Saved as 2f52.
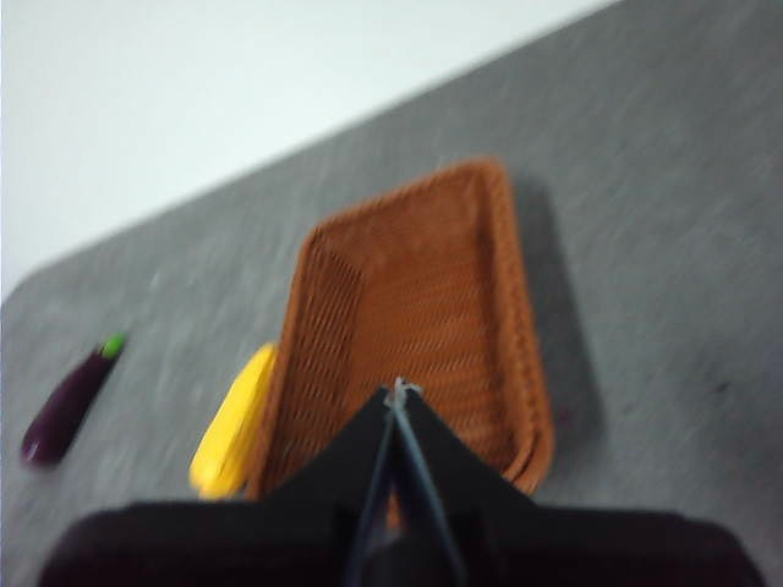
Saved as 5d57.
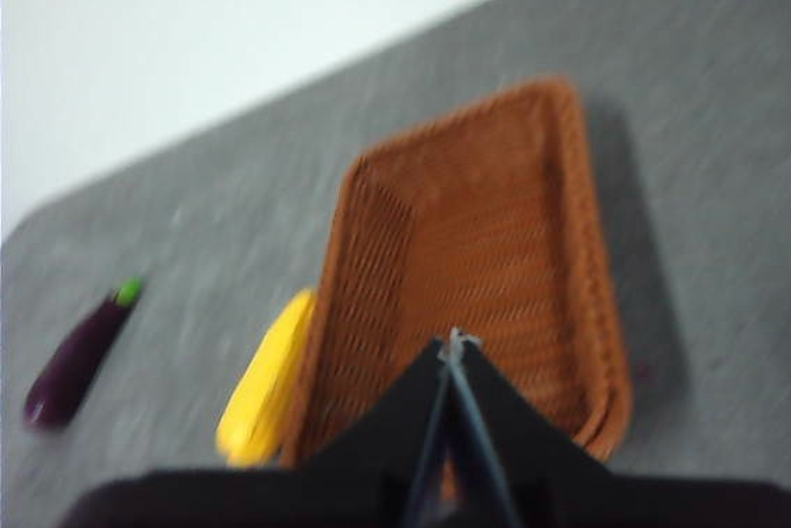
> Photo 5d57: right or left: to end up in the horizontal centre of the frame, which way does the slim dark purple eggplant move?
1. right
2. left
1. right
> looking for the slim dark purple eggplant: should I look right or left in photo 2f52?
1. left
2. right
1. left
